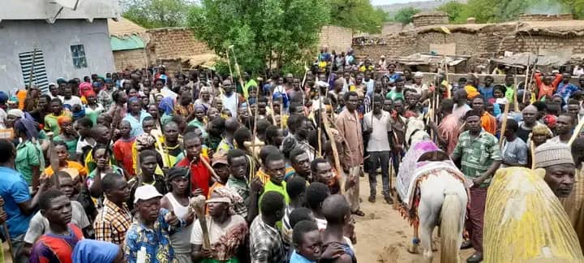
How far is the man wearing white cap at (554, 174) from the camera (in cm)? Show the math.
Opposite edges: (559, 142), (560, 199)
Physical size ≈ 32.4 cm
Size in pixels = sqrt((560 - 559)^2 + (199 - 142)^2) = 57 px
Focal length ≈ 460 px
Depth = focal length * physical size / size in pixels = 460 * 32.4 / 57 = 261.5 cm
